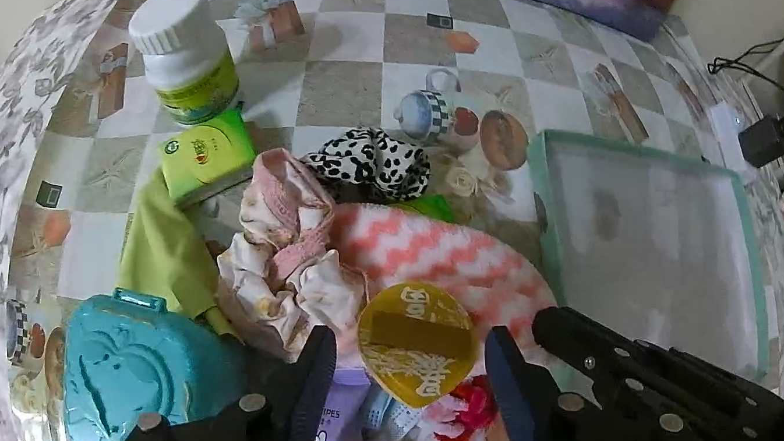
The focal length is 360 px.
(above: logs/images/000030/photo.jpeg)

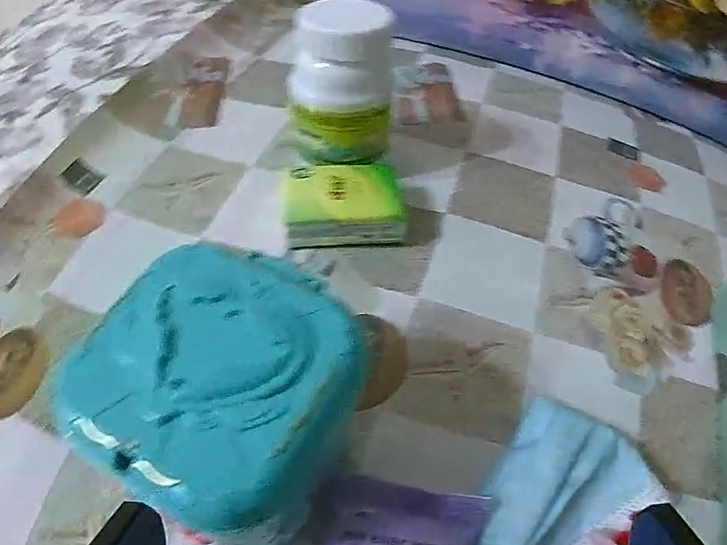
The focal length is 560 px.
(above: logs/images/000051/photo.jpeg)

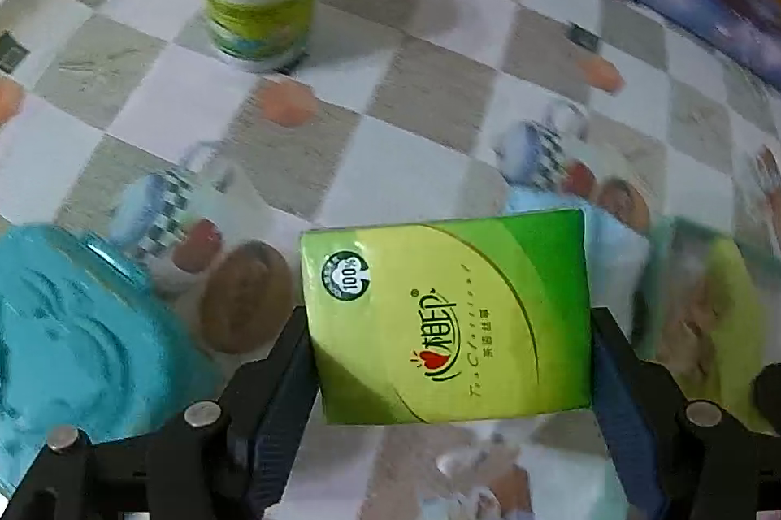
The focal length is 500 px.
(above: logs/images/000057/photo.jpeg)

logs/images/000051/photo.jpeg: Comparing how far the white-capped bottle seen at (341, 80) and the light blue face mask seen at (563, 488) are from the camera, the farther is the white-capped bottle.
